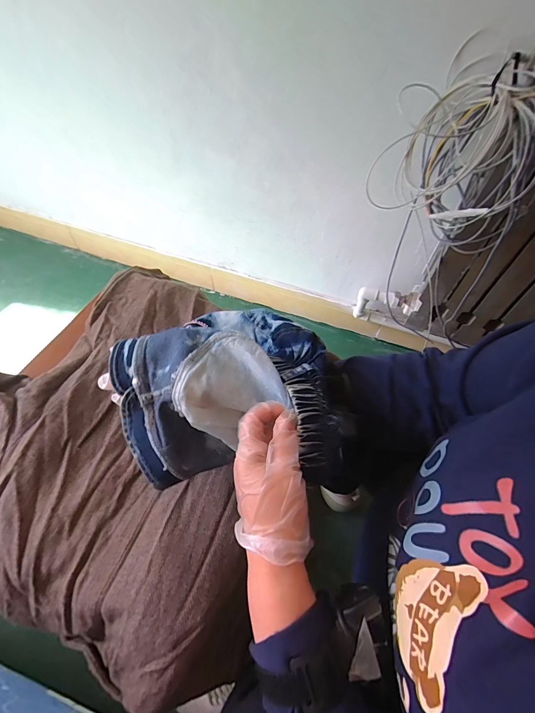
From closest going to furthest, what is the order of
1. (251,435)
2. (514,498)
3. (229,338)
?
(514,498) < (251,435) < (229,338)

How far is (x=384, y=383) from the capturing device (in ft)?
1.244

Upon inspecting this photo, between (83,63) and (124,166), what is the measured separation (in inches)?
9.63

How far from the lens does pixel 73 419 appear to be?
0.494 meters

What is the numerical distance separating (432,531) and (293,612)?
12.4 cm

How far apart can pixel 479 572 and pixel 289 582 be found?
0.135 metres

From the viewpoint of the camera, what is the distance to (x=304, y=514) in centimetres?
27.9

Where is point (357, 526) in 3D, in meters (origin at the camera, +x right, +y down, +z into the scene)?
(0.221, 0.417, 0.813)

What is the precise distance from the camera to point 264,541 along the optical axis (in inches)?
10.60

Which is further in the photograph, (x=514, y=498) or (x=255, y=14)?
(x=255, y=14)

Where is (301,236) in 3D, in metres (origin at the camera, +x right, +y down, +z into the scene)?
(0.096, -0.338, 0.932)

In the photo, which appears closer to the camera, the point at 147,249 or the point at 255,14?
the point at 255,14

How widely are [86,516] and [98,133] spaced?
99.0 cm

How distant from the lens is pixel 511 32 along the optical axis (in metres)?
0.440

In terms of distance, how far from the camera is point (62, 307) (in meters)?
1.212

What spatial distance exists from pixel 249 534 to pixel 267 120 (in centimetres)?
80.4

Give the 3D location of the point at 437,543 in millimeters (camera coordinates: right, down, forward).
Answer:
(130, 143, 254)

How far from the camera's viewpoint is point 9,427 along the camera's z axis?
474mm

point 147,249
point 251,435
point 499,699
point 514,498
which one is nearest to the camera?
point 499,699

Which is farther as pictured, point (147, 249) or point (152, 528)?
point (147, 249)

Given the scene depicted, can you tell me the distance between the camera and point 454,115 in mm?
532

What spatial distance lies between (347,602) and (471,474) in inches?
5.61

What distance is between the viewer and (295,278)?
105.4cm
